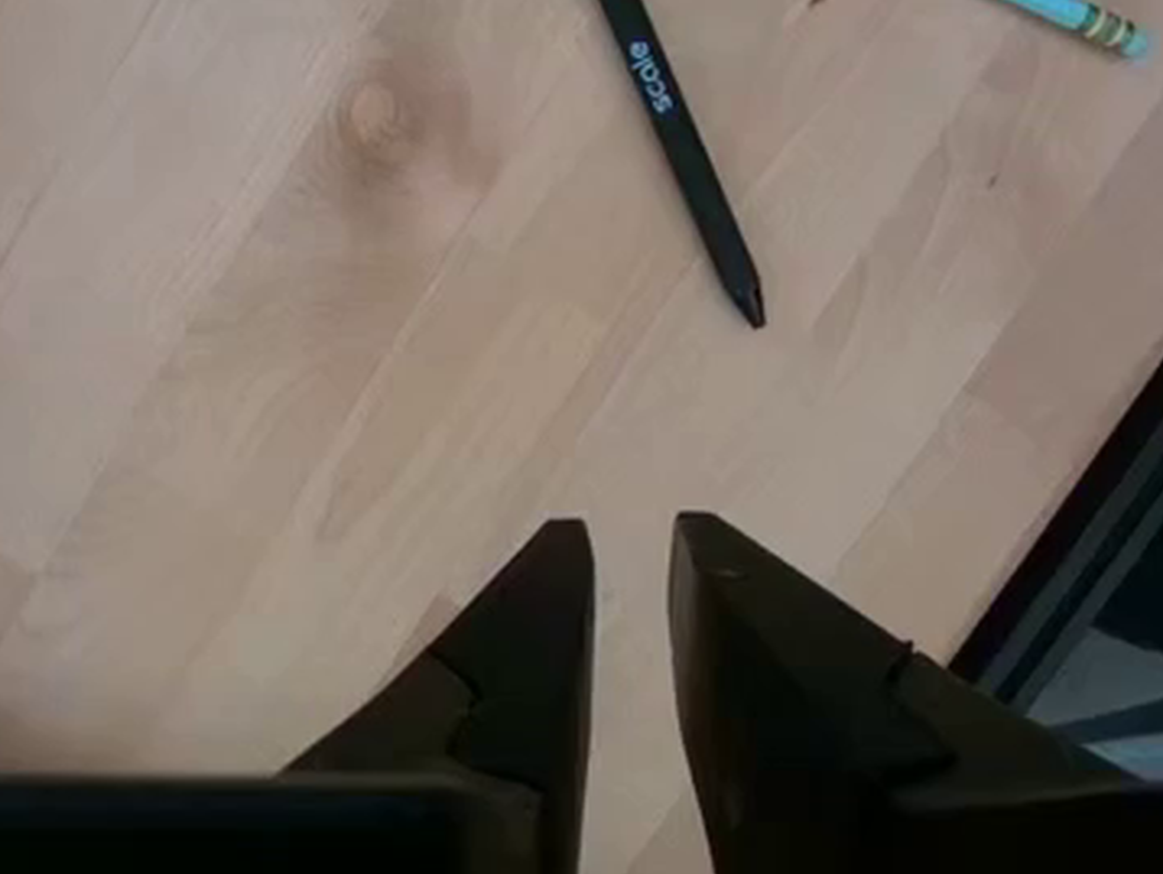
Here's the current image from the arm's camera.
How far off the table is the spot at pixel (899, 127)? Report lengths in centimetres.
Around 0.0 centimeters

